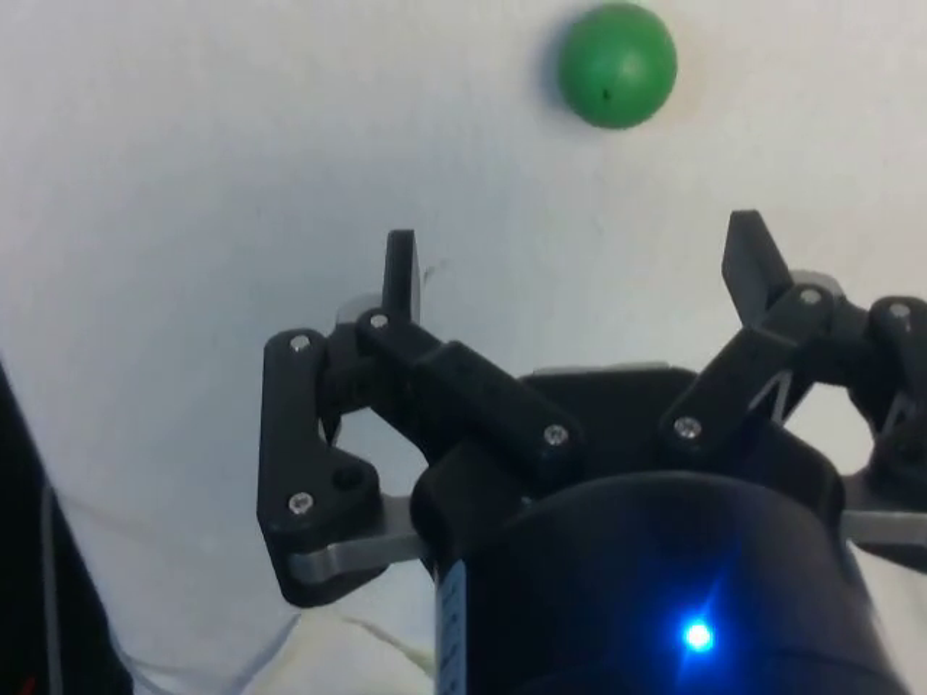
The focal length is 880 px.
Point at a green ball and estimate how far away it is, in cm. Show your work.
Position in the image: (619, 65)
Edge pixels: (555, 66), (677, 66)
Size in the image = 677 - 555 = 122 px
Real size: about 4.4 cm
Depth = focal length * real size / size in the image = 880 * 4.4 / 122 = 31.7 cm
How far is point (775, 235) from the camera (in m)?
0.393
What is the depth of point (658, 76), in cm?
31.5
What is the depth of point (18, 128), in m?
0.380
